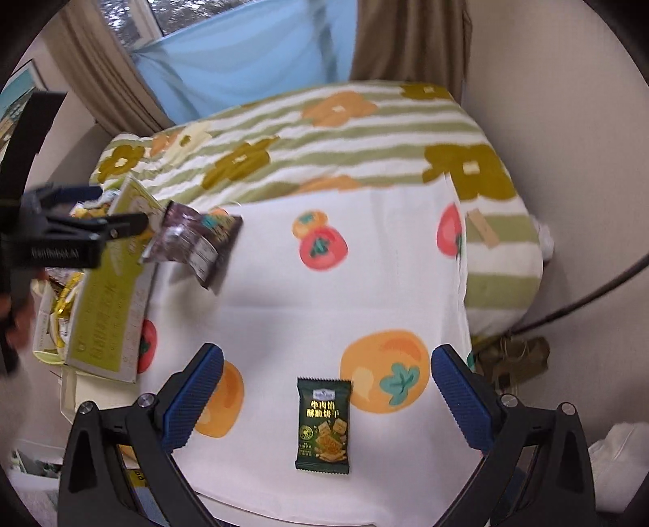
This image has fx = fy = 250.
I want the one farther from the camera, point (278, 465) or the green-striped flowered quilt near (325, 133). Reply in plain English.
The green-striped flowered quilt near (325, 133).
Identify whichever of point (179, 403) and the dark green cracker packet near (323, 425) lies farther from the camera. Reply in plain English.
That would be the dark green cracker packet near (323, 425).
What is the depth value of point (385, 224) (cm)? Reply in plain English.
I'd say 28.7cm.
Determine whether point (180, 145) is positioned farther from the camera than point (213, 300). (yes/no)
Yes
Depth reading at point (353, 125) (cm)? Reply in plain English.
Depth: 70.6cm.
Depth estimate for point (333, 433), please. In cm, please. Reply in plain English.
Maybe 18.9cm.
